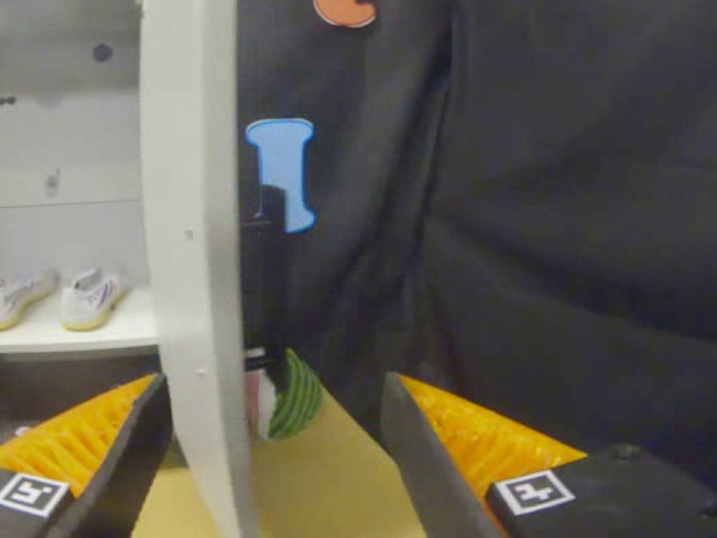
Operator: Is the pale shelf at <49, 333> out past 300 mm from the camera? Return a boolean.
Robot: True
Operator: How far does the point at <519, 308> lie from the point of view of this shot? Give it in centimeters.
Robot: Along the camera's viewing axis, the point at <519, 308> is 87.5 cm out.
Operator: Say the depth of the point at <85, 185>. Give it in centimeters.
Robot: The point at <85, 185> has a depth from the camera of 66.8 cm.
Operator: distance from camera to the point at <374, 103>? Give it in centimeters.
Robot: The range from the camera to the point at <374, 103> is 85.3 cm.
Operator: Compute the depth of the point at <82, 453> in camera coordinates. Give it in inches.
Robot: Relative to the camera, the point at <82, 453> sits at a depth of 3.5 in.
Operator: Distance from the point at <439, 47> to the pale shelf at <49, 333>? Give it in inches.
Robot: From the pale shelf at <49, 333> to the point at <439, 47> it is 37.1 in.
